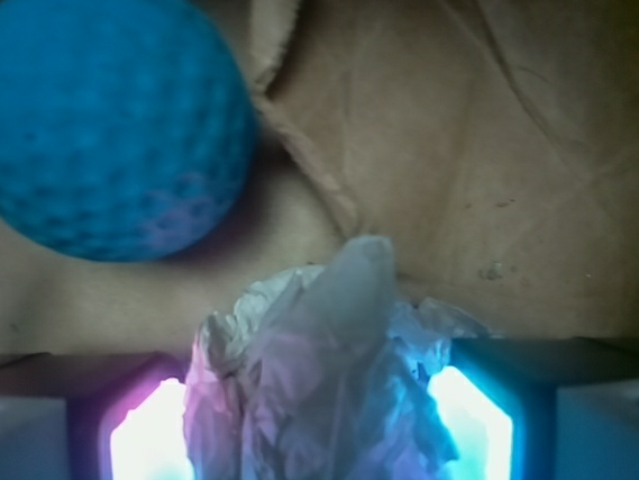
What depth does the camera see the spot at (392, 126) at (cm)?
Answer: 7.3
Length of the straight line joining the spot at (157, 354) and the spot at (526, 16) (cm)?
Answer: 9.9
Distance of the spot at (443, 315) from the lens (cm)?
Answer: 7.2
